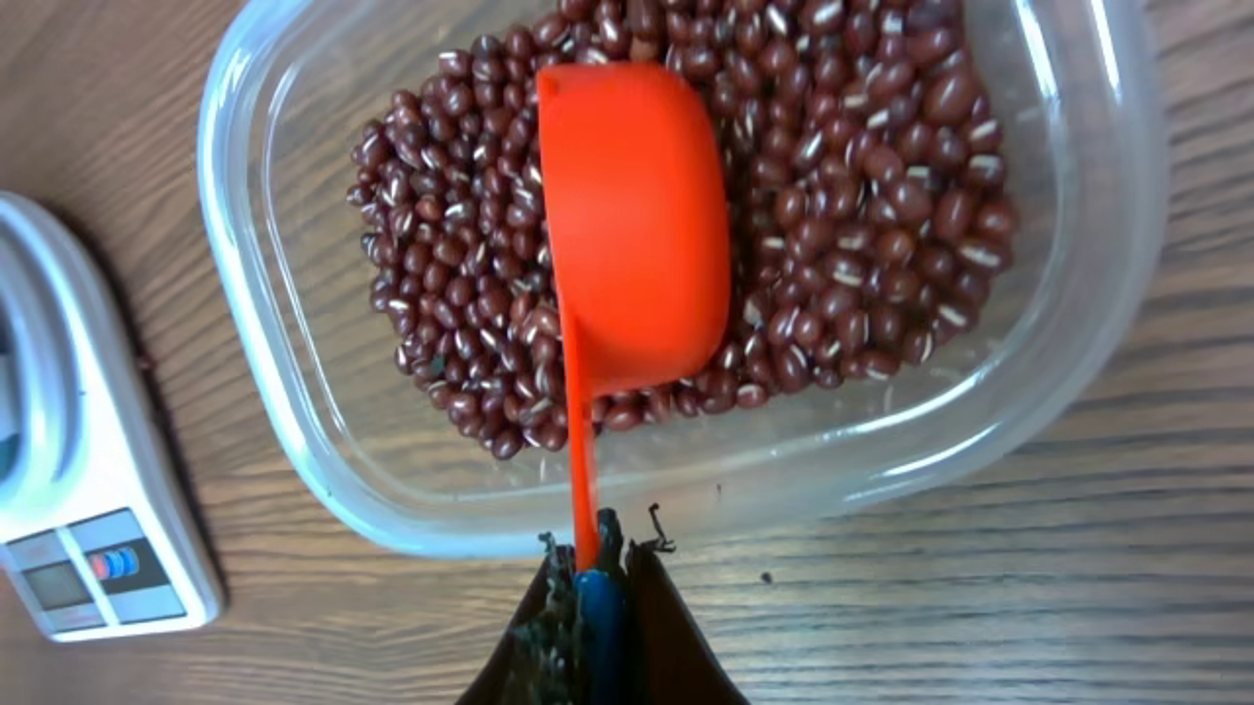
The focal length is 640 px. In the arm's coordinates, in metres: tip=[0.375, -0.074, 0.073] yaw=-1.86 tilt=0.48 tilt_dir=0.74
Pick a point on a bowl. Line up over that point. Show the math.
Bowl: pixel (833, 451)
Going straight down, the gripper lands at: (749, 427)
Gap right in the image ≈ 0.021 m
Gap up in the image ≈ -0.004 m
Image right, in the arm's axes = (cos(yaw), sin(yaw)) = (cos(-1.86), sin(-1.86)) = (-0.285, -0.958)
Image up, in the arm's axes = (-sin(yaw), cos(yaw)) = (0.958, -0.285)
Move = gap right × image right + gap up × image up = 0.021 × (-0.285, -0.958) + (-0.004) × (0.958, -0.285) = (-0.010, -0.019) m
Target = tip + move = (0.375, -0.074) + (-0.010, -0.019) = (0.365, -0.093) m
Length of the move = √((-0.010)² + (-0.019)²) = 0.021 m
Lined up already (within 0.02 m)? 0.021 ≥ 0.02, so no
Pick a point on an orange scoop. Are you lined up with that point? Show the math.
Orange scoop: pixel (629, 147)
Going straight down, the gripper lands at: (749, 427)
Gap right in the image ≈ -0.009 m
Gap up in the image ≈ 0.064 m
Image right, in the arm's axes = (cos(yaw), sin(yaw)) = (cos(-1.86), sin(-1.86)) = (-0.285, -0.958)
Image up, in the arm's axes = (-sin(yaw), cos(yaw)) = (0.958, -0.285)
Move = gap right × image right + gap up × image up = -0.009 × (-0.285, -0.958) + 0.064 × (0.958, -0.285) = (0.064, -0.010) m
Target = tip + move = (0.375, -0.074) + (0.064, -0.010) = (0.439, -0.084) m
Length of the move = √(0.064² + (-0.010)²) = 0.065 m
Lined up (within 0.02 m)? 0.065 ≥ 0.02, so no
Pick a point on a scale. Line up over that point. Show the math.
Scale: pixel (102, 547)
Going straight down, the gripper lands at: (749, 427)
Gap right in the image ≈ -0.294 m
Gap up in the image ≈ -0.096 m
Image right, in the arm's axes = (cos(yaw), sin(yaw)) = (cos(-1.86), sin(-1.86)) = (-0.285, -0.958)
Image up, in the arm's axes = (-sin(yaw), cos(yaw)) = (0.958, -0.285)
Move = gap right × image right + gap up × image up = -0.294 × (-0.285, -0.958) + (-0.096) × (0.958, -0.285) = (-0.008, 0.309) m
Target = tip + move = (0.375, -0.074) + (-0.008, 0.309) = (0.367, 0.235) m
Length of the move = √((-0.008)² + 0.309²) = 0.309 m
Lined up already (within 0.02 m)? 0.309 ≥ 0.02, so no
